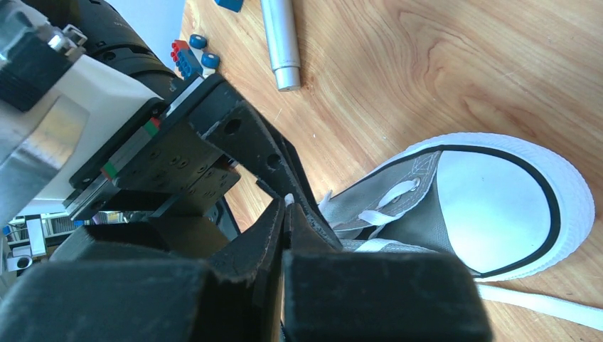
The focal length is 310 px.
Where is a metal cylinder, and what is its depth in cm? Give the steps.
Location: (283, 30)
Endpoints: (268, 46), (296, 42)
Apparent size = √((296 - 268)² + (46 - 42)²) = 28 px
Real size ≈ 2.9 cm
Distance = focal length × real size / apparent size = 310 × 2.9 / 28 = 32.1 cm
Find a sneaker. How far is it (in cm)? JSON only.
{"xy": [478, 196], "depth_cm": 15.7}
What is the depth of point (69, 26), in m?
0.137
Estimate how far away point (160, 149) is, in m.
0.123
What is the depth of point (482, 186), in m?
0.156
